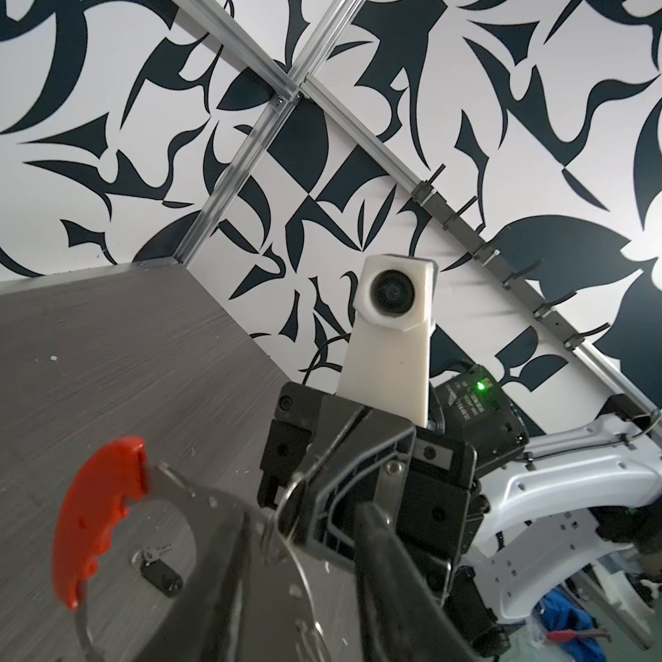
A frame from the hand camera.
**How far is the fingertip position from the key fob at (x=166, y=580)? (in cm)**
37.7

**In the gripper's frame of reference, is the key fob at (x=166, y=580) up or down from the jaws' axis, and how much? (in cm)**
31.0 down

